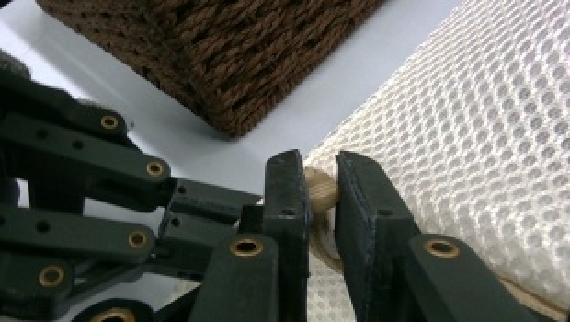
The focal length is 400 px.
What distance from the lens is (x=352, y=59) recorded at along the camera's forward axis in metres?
0.194

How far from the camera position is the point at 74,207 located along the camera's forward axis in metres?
0.136

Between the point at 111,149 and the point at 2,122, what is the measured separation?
0.096 ft

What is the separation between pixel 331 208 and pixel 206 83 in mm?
85

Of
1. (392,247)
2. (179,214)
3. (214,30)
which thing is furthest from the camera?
(214,30)

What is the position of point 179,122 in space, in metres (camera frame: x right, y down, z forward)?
(-0.055, -0.020, 0.206)

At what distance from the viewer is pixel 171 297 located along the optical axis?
0.154 m

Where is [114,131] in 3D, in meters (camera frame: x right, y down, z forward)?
(-0.054, -0.009, 0.126)

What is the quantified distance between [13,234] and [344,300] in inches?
3.75

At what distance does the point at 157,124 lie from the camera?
0.690 ft

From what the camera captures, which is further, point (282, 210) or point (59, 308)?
point (59, 308)

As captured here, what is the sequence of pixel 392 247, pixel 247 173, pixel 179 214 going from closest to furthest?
pixel 392 247
pixel 179 214
pixel 247 173

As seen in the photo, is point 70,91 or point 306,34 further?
point 70,91

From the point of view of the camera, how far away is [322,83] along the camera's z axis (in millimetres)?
192

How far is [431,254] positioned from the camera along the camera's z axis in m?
0.065

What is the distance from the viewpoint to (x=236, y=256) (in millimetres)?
66

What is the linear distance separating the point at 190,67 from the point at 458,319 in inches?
4.99

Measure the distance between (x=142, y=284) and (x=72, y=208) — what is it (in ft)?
0.151

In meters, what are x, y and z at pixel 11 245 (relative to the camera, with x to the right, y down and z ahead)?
(-0.065, 0.020, 0.095)

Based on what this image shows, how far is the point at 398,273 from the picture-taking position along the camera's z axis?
0.072m

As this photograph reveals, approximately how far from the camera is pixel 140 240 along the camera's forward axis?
11.0 cm

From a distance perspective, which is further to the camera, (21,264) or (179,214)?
(179,214)
